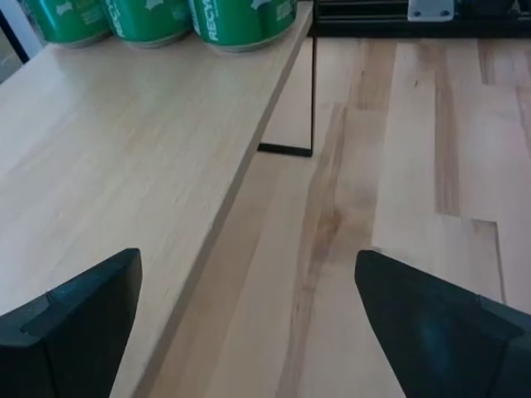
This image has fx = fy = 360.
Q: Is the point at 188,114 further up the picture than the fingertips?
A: yes
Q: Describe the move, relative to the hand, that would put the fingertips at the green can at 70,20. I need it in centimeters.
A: left by 11.0 cm, up by 8.9 cm, forward by 17.2 cm
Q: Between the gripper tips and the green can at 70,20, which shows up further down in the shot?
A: the gripper tips
